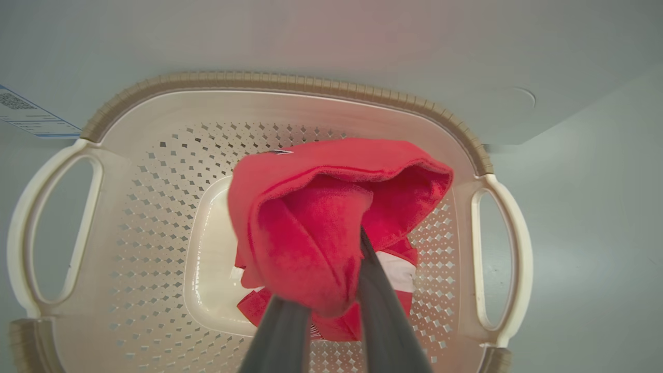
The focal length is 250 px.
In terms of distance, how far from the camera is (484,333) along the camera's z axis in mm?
132

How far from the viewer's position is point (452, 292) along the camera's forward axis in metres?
0.160

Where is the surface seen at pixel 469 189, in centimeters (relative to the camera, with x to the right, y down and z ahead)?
(9.0, -0.6, 16.5)

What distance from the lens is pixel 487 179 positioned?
15.3cm

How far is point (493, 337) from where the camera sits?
12.6cm

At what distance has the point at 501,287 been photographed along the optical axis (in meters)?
0.328

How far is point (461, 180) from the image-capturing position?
17.1cm

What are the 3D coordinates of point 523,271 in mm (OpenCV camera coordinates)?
(96, 36, 124)

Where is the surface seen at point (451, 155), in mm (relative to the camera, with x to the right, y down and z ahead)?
(84, -30, 177)

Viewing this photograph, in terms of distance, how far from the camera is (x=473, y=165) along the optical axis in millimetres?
163

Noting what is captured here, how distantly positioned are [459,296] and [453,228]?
0.144 ft

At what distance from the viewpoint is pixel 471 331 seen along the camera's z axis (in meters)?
0.139

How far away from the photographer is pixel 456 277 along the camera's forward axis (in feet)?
0.528
